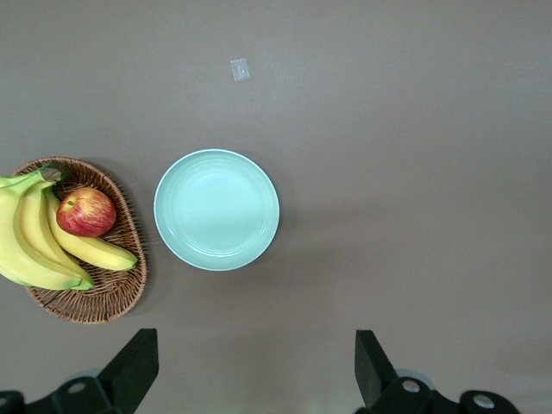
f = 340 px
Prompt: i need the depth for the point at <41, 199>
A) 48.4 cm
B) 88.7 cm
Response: A) 48.4 cm

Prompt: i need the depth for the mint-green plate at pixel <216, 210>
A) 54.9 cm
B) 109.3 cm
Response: A) 54.9 cm

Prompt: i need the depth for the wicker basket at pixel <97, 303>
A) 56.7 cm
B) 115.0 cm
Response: A) 56.7 cm

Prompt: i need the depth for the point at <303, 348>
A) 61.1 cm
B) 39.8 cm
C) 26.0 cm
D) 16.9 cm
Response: A) 61.1 cm

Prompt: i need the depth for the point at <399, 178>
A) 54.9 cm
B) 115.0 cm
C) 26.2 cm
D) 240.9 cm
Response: A) 54.9 cm

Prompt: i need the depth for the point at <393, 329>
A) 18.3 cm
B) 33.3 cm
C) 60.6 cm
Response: C) 60.6 cm

